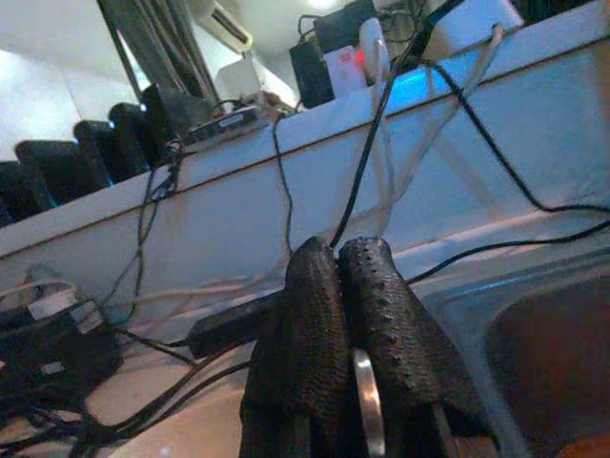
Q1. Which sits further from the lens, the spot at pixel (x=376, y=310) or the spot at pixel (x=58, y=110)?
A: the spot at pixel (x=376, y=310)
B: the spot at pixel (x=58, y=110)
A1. B

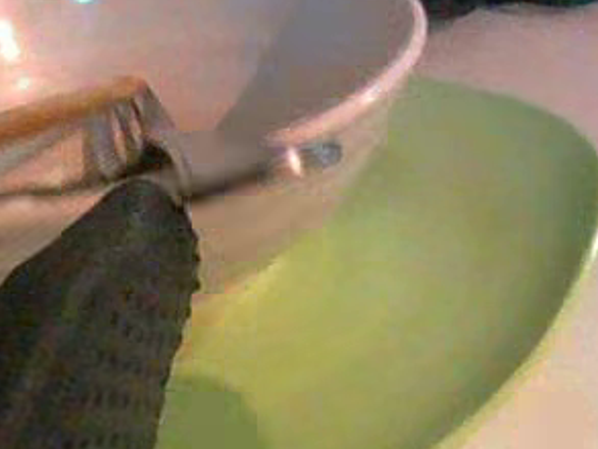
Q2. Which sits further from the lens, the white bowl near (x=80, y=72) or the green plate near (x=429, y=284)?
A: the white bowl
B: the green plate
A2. A

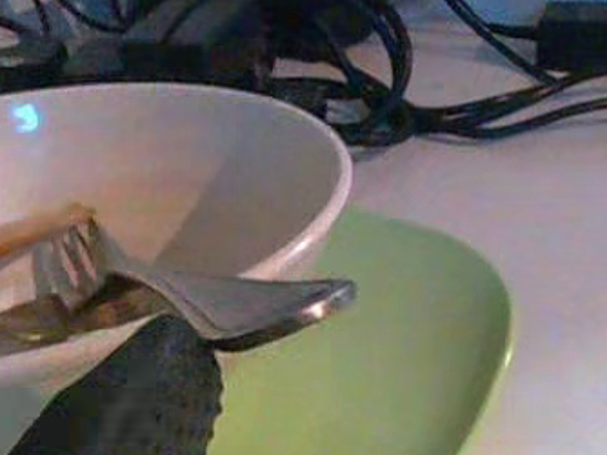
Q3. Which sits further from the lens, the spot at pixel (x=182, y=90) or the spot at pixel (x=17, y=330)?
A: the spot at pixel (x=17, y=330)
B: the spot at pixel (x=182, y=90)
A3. B

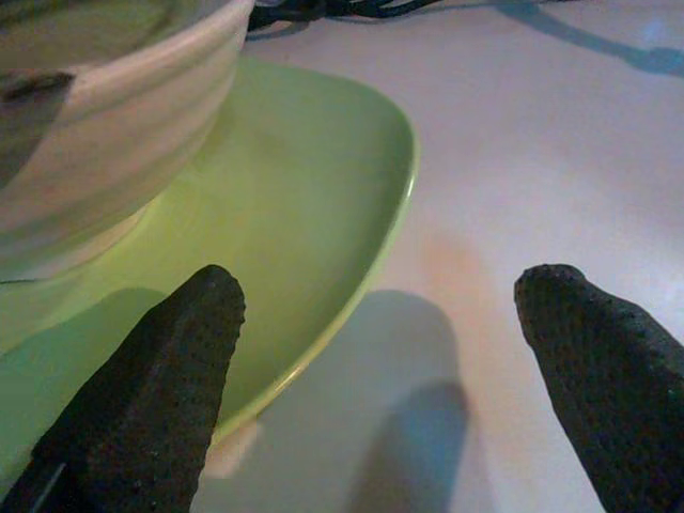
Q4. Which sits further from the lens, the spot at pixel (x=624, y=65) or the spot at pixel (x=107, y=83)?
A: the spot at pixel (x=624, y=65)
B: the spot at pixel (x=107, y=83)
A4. A

